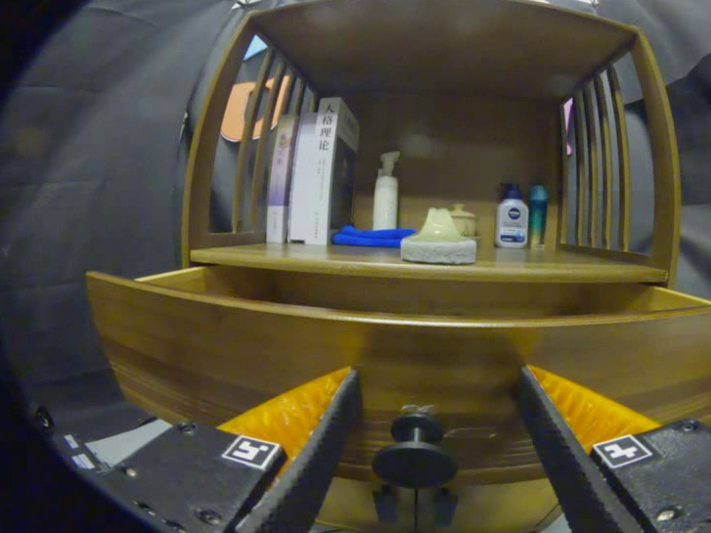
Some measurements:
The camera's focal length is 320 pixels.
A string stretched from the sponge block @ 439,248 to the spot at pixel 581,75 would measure 45 centimeters.
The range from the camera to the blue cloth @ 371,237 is 47 centimeters.
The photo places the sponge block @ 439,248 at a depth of 27 centimeters.
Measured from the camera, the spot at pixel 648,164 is 59 centimeters away.
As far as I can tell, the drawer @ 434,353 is 14 centimeters from the camera.
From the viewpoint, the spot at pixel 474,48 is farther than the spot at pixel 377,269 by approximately 7 centimeters.
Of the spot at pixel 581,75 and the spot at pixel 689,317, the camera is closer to the spot at pixel 689,317.
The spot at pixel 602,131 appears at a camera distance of 32 centimeters.
